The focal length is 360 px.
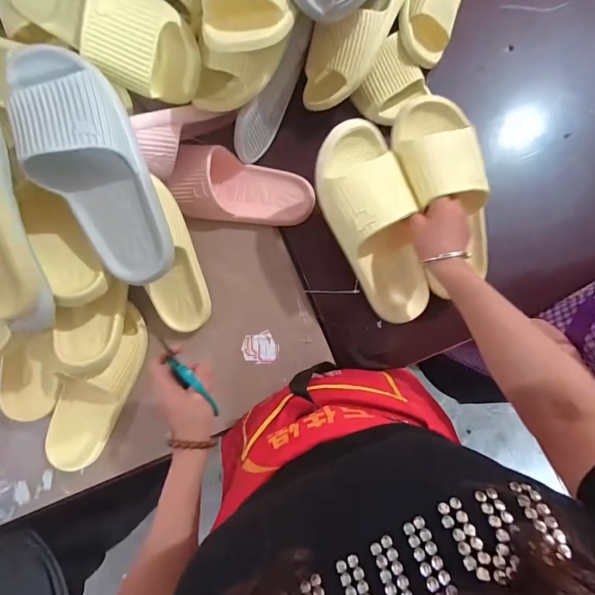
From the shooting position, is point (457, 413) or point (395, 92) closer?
point (395, 92)

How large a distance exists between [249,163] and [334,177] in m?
0.17

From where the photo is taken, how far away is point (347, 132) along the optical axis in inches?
17.09

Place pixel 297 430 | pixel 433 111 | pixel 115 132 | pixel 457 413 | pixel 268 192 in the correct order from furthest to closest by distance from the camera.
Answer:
pixel 457 413
pixel 268 192
pixel 433 111
pixel 115 132
pixel 297 430

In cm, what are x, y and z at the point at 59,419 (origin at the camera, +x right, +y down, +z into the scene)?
(-34.4, 17.3, 51.7)

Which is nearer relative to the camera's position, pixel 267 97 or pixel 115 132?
pixel 115 132

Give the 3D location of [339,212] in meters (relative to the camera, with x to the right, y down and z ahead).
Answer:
(0.051, -0.108, 0.445)

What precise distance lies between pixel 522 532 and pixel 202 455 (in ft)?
1.07

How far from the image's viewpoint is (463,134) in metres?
0.44

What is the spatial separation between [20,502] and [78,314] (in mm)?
297

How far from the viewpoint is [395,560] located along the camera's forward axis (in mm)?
171

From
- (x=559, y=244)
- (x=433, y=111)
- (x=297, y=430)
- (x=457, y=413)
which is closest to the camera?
(x=297, y=430)

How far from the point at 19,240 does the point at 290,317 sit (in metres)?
0.35

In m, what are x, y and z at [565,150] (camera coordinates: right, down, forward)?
(0.438, -0.242, 0.585)

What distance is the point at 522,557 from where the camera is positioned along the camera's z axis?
156 millimetres

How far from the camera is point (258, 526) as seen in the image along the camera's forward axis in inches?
8.42

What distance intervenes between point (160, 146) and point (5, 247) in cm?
21.9

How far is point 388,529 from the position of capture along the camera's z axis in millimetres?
179

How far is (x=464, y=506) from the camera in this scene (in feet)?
0.57

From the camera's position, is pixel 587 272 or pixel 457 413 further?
pixel 457 413

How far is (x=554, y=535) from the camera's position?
0.16 meters

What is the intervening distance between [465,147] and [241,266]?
347 millimetres

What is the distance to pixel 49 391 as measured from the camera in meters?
0.52
